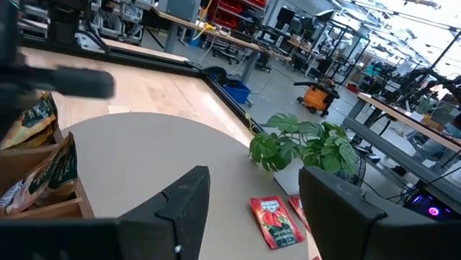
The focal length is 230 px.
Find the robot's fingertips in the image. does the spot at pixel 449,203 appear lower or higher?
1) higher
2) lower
2
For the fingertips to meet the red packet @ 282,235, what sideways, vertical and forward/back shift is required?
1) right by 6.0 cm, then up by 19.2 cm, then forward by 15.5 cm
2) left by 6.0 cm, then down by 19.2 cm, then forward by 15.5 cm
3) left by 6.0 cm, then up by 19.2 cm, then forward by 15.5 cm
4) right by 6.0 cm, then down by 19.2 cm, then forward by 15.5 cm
4
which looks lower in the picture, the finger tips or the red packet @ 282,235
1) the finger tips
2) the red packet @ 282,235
2
